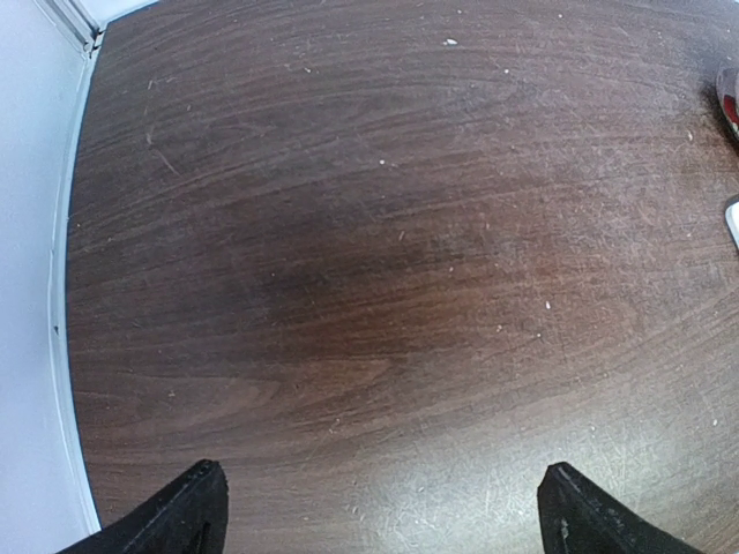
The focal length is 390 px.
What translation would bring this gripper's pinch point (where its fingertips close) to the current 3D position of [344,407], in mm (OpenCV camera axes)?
(-23, 22, 143)

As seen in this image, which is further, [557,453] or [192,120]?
[192,120]

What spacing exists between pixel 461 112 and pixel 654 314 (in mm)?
216

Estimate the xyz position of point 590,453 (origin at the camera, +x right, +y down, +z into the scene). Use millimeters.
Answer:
(147, 115, 228)

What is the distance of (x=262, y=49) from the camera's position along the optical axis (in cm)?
29.0

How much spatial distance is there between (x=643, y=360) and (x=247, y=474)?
0.956 ft

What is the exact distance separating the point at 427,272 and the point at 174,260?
0.18 meters

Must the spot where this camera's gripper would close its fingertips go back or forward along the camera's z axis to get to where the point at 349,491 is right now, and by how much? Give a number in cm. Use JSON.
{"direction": "forward", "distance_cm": 13.2}

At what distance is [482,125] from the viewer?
10.77 inches

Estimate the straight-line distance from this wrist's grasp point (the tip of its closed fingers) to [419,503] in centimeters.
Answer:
15.8

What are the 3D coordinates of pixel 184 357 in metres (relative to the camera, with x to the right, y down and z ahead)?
(-0.134, 0.047, 0.241)

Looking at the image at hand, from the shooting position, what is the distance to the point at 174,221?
0.26 m

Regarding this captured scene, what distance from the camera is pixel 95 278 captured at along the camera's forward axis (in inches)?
9.91

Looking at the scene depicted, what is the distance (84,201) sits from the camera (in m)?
0.27

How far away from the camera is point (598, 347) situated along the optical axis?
0.793ft

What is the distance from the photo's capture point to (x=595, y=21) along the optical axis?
0.997 ft

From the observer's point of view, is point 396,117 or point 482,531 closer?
point 482,531

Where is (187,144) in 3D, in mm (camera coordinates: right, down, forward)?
(-154, -115, 272)

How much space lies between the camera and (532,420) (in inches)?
9.18

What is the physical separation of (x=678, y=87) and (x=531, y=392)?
36.0cm

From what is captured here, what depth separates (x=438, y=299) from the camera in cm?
24.9

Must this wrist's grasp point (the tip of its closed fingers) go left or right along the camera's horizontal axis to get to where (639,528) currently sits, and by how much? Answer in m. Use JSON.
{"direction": "right", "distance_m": 0.051}

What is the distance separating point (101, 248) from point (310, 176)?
181 millimetres

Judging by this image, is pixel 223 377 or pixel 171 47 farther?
pixel 171 47

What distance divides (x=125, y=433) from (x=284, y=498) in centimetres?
12.8
